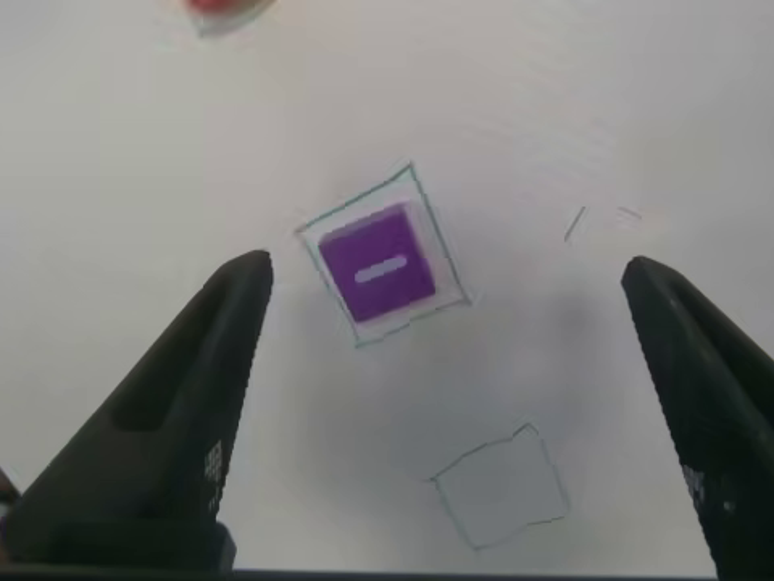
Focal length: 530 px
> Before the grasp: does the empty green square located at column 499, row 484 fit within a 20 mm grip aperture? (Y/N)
N
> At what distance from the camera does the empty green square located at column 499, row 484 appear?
Around 218 mm
